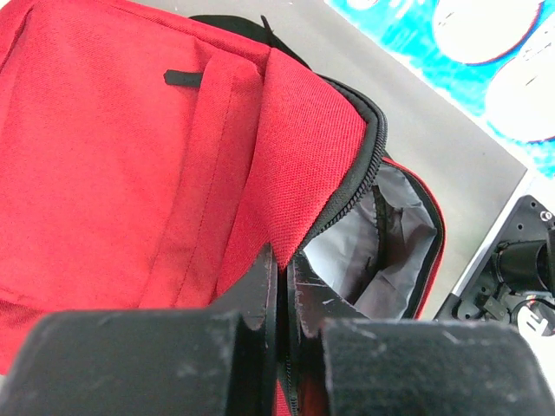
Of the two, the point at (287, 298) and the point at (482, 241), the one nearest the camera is the point at (287, 298).
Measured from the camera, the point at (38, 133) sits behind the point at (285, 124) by 11.6 centimeters.
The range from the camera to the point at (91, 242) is 27.3 centimeters.
